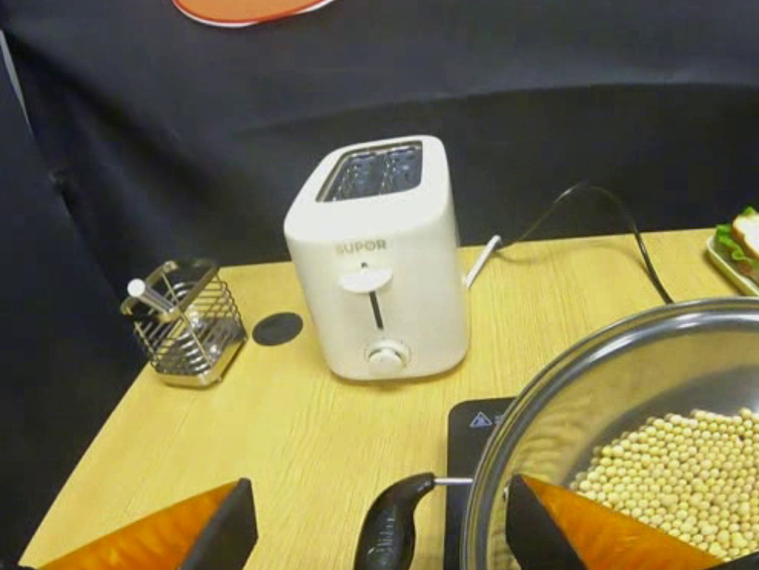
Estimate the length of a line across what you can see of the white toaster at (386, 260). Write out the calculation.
Actual span ≈ 10.9 cm
Edges: (297, 274), (455, 250)
Apparent span = sqrt((455 - 297)^2 + (274 - 250)^2) = 160 px
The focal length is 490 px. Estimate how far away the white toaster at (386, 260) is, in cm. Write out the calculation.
Distance from the camera = focal length * actual span / apparent span = 490 * 10.9 / 160 = 33.4 cm
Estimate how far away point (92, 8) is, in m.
0.445
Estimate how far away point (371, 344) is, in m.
0.357
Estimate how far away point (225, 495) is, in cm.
12.9
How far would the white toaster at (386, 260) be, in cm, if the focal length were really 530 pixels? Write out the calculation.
Distance from the camera = focal length * actual span / apparent span = 530 * 10.9 / 160 = 36.1 cm
